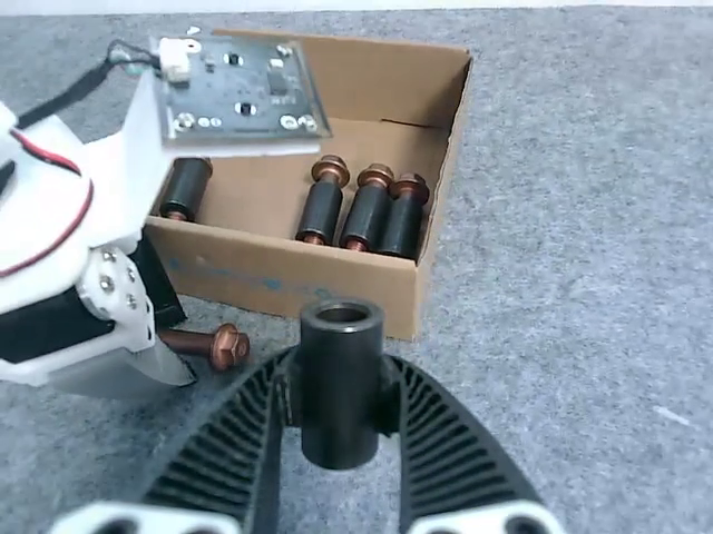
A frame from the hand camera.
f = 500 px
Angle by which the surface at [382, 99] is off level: 89 degrees
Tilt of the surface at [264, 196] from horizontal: 1 degree
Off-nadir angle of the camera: 38 degrees
